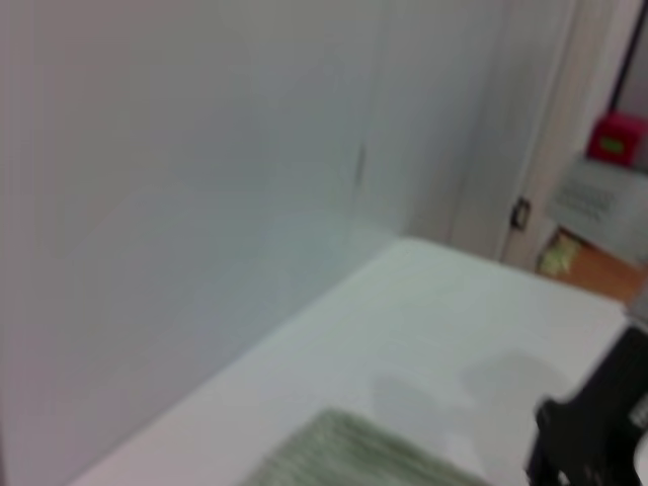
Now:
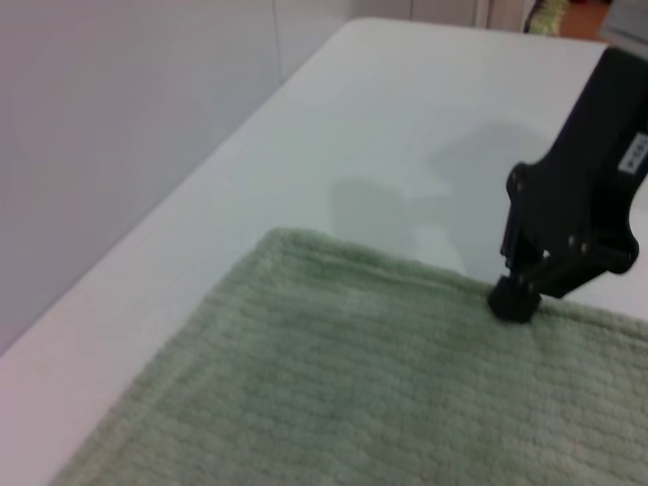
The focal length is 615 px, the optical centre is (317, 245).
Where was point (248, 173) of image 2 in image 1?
[308, 353]
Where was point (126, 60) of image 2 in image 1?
[242, 249]
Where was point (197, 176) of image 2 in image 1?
[264, 347]
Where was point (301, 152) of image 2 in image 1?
[353, 344]
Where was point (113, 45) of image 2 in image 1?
[237, 237]
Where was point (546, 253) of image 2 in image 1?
[564, 479]
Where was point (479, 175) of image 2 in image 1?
[506, 397]
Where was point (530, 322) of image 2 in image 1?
out of view
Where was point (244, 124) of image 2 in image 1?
[307, 309]
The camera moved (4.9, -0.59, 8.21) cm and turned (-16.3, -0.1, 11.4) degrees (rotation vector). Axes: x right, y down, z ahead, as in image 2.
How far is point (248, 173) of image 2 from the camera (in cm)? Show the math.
Match in image 1: (308, 353)
Lens distortion: small
With the camera's turn undone = (308, 353) rotated by (16.3, 0.1, -11.4) degrees = (313, 177)
Parallax in x = 313 - 248 = 65 px
Pixels from centre = 313 - 317 = -4 px
Depth = (focal length · move right - pixels from centre · move ahead) / parallax = (615 · 4.9 - (-4) · 8.21) / 65 = (3013.5 - (-32.84)) / 65 = 3046.34 / 65 = 46.9 cm
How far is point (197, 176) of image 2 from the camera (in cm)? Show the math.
Match in image 1: (264, 347)
Lens distortion: small
With the camera's turn undone = (264, 347) rotated by (16.3, 0.1, -11.4) degrees = (269, 180)
Parallax in x = 269 - 197 = 72 px
Pixels from centre = 269 - 317 = -48 px
Depth = (focal length · move right - pixels from centre · move ahead) / parallax = (615 · 4.9 - (-48) · 8.21) / 72 = (3013.5 - (-394.08)) / 72 = 3407.58 / 72 = 47.3 cm
